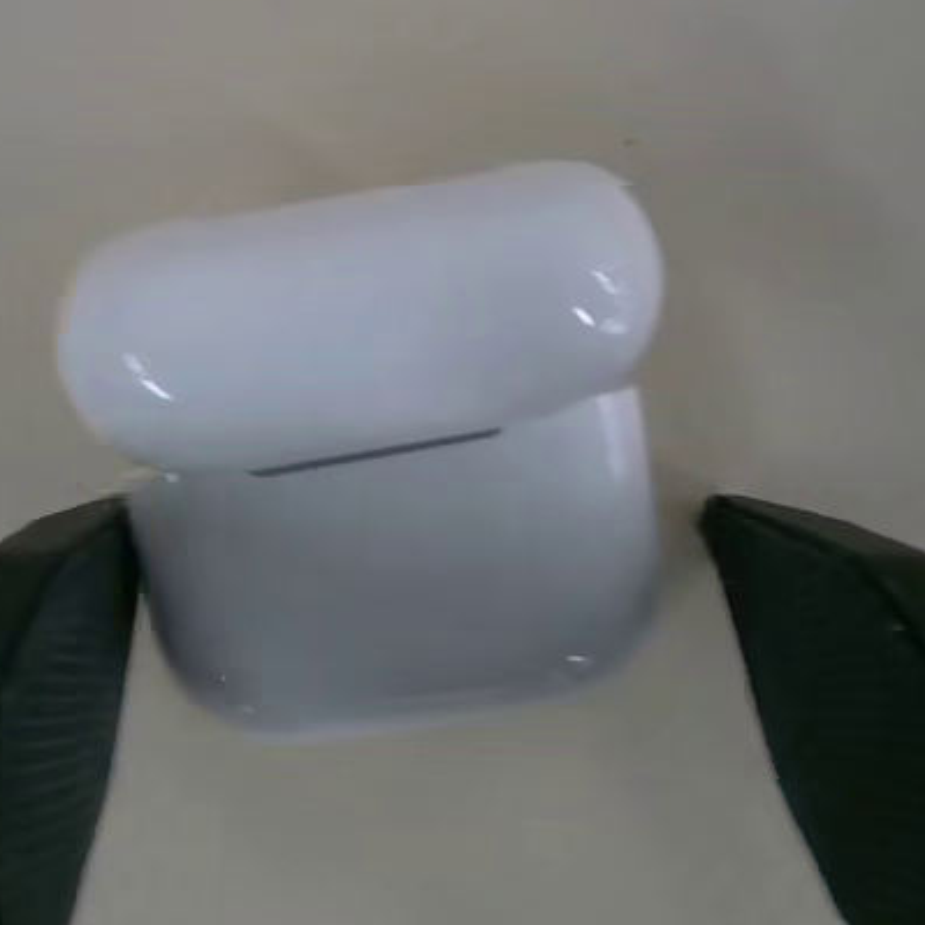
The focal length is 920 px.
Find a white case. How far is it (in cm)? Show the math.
Position in the image: (376, 446)
Edge pixels: (341, 199), (427, 715)
Size in pixels = √((427 − 341)² + (715 − 199)²) = 523 px
Actual size ≈ 4.8 cm
Distance from the camera = focal length × actual size / size in pixels = 920 × 4.8 / 523 = 8.4 cm
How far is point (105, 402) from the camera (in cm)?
7.5
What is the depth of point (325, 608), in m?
0.086
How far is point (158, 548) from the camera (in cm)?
8.8
